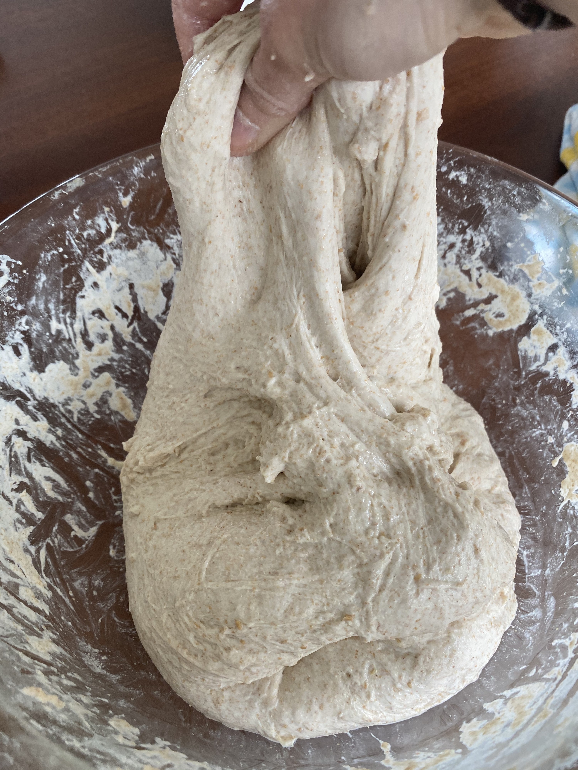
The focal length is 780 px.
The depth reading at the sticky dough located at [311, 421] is 0.297 meters.
